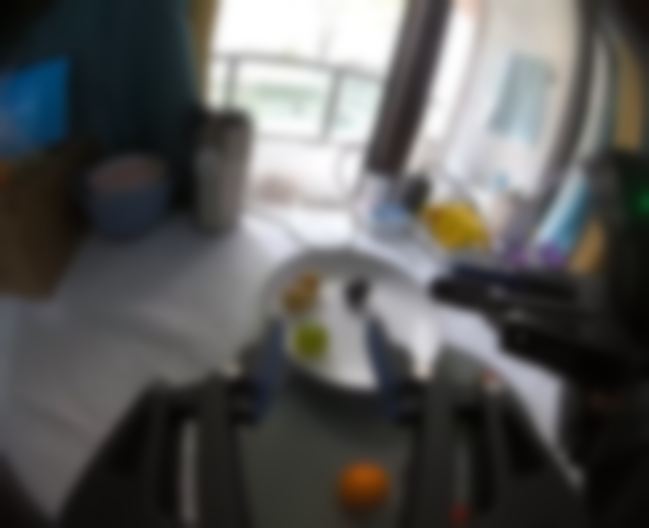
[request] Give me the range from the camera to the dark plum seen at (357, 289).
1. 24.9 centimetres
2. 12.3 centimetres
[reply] 1. 24.9 centimetres
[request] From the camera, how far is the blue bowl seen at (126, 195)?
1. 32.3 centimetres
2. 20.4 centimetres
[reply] 2. 20.4 centimetres
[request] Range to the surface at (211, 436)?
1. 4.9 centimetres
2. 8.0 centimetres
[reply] 1. 4.9 centimetres
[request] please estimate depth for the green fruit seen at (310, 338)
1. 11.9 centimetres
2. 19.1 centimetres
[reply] 2. 19.1 centimetres
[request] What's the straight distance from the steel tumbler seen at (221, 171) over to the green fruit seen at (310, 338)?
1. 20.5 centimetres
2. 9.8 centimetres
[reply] 1. 20.5 centimetres
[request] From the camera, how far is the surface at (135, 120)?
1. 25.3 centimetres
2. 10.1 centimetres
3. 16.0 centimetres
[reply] 1. 25.3 centimetres
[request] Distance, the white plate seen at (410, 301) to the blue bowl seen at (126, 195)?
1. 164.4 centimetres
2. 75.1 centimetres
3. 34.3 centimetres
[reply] 3. 34.3 centimetres
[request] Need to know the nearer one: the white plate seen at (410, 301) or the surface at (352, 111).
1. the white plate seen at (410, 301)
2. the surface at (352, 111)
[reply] 1. the white plate seen at (410, 301)
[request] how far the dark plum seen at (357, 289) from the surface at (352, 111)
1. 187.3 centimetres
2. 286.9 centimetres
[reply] 1. 187.3 centimetres
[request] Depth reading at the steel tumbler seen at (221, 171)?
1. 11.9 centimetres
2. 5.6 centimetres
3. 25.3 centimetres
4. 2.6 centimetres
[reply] 3. 25.3 centimetres
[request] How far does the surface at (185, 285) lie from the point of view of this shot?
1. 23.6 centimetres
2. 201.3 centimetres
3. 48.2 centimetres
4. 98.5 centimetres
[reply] 1. 23.6 centimetres
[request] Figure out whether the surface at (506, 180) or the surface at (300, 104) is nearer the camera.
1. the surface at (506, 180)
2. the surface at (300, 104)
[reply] 1. the surface at (506, 180)
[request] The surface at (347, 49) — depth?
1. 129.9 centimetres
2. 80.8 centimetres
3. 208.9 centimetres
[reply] 1. 129.9 centimetres
